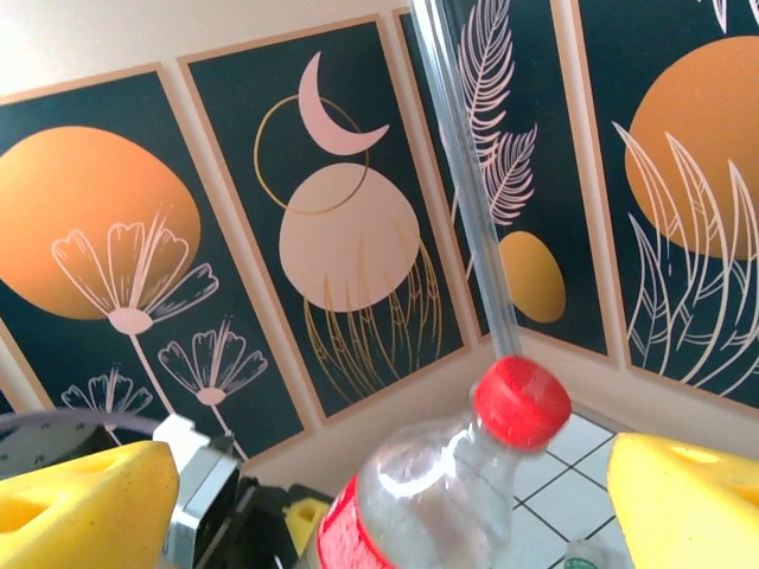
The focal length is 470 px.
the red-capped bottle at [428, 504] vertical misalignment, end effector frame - down by 0.07 metres
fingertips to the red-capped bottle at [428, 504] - 0.09 metres
